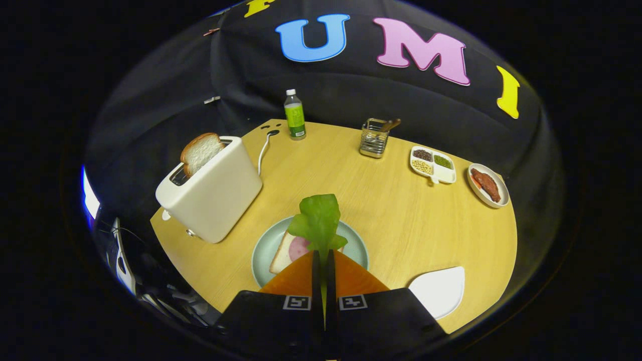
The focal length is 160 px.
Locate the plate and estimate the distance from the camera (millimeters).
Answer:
(263, 250), 261 millimeters

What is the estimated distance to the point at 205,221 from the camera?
0.240 metres

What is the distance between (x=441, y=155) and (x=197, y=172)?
0.665 meters

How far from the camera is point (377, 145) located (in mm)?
447

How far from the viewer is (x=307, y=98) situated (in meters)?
0.637

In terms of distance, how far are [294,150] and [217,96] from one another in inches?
28.58

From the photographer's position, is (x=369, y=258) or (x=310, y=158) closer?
(x=369, y=258)

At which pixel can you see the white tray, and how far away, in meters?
(439, 288), 0.190 meters

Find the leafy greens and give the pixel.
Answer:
[319,220]

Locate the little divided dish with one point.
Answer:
[433,164]

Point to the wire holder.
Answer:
[374,138]

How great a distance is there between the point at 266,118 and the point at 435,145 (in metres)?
0.879

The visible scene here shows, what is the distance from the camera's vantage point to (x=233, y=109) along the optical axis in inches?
30.64

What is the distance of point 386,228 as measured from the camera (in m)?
0.314

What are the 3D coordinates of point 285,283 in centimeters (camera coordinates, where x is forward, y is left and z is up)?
(8.7, 2.6, -7.2)

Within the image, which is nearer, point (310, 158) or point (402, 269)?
point (402, 269)

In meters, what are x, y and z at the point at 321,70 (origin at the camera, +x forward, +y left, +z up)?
(0.502, 0.015, 0.540)

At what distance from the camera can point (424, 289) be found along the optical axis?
7.82 inches

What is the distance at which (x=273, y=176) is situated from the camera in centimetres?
44.9

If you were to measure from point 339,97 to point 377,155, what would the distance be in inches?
13.78

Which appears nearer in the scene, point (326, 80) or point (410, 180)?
point (410, 180)

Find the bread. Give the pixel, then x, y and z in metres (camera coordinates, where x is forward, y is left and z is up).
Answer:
(282,255), at (0.250, 0.074, -0.134)

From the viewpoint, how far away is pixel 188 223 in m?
0.207
